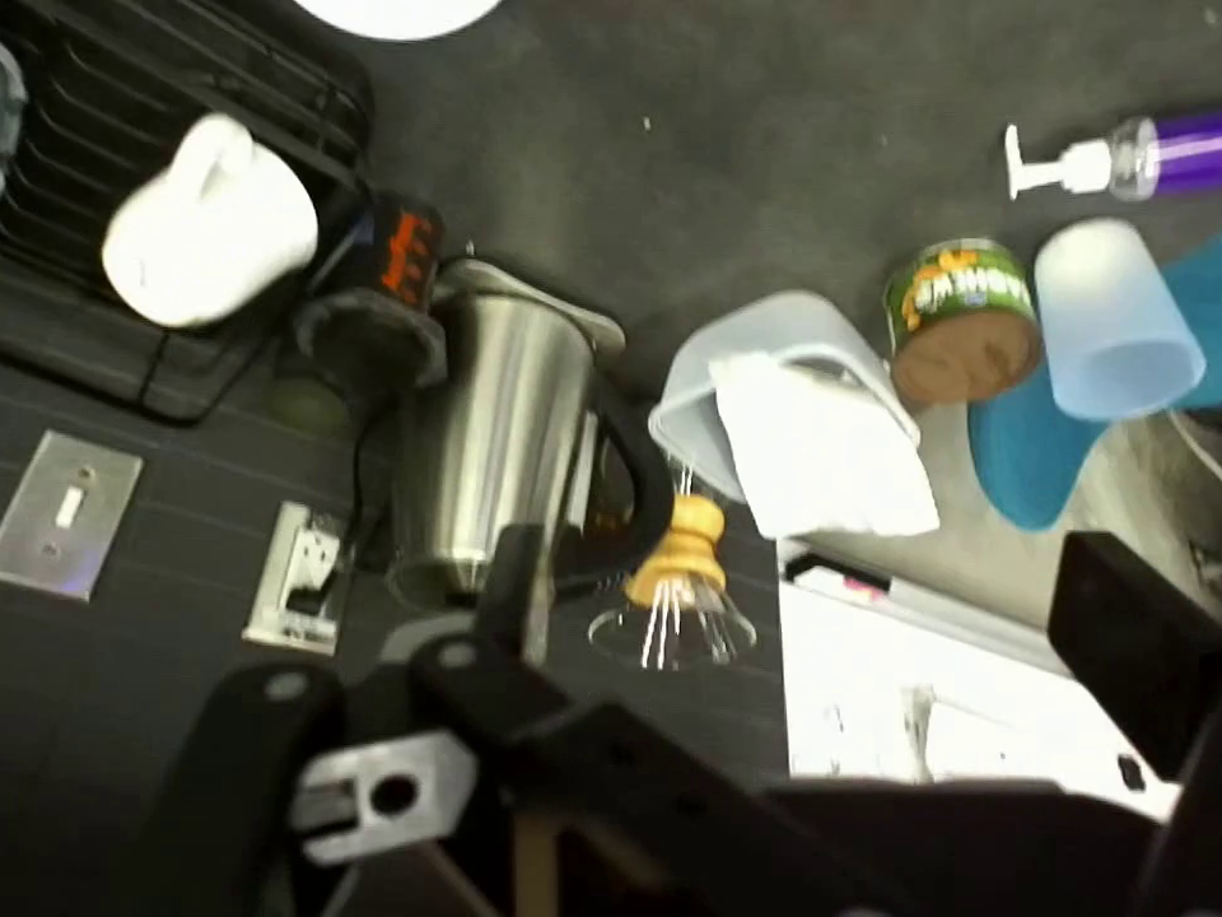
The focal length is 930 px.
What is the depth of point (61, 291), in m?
0.704
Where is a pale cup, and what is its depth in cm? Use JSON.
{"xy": [1113, 317], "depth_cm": 62.1}
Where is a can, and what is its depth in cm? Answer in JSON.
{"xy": [966, 285], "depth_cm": 66.2}
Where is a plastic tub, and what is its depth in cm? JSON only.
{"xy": [750, 324], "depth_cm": 73.4}
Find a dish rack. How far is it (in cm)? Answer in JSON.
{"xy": [131, 113], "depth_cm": 56.9}
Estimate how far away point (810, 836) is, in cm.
7.7
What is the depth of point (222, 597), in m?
0.687
